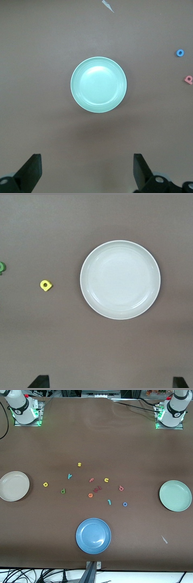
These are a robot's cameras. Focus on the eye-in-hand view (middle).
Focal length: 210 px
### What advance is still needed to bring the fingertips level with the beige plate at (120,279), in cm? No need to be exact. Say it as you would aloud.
Thirty-eight centimetres

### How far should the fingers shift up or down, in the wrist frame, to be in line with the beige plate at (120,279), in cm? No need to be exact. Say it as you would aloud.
Eight centimetres up

